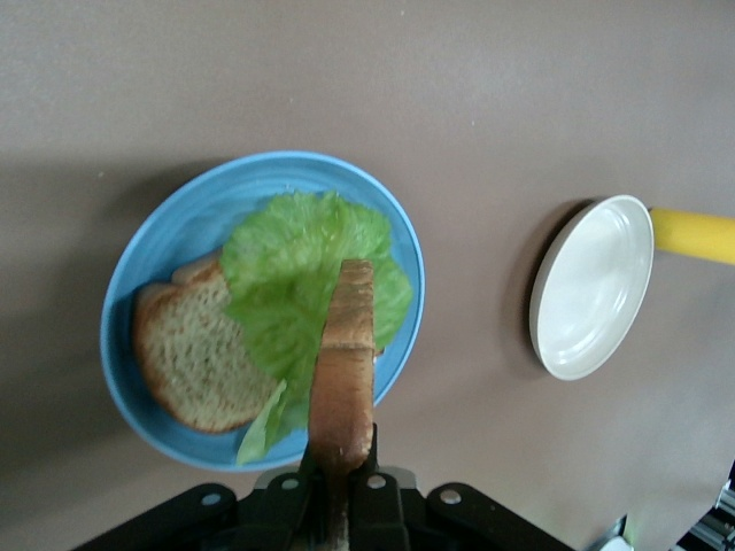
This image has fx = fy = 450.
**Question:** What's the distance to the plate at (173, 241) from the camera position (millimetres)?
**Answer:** 233 mm from the camera.

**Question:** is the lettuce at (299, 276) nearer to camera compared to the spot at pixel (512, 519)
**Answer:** No.

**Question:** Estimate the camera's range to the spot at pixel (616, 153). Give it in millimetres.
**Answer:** The camera is 451 mm from the spot at pixel (616, 153).

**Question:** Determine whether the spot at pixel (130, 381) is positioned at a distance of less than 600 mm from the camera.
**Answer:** Yes.

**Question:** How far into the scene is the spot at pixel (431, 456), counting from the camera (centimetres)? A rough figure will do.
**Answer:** 43 cm, roughly.

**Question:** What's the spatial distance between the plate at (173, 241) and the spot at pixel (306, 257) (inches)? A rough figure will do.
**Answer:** That's roughly 3 in.

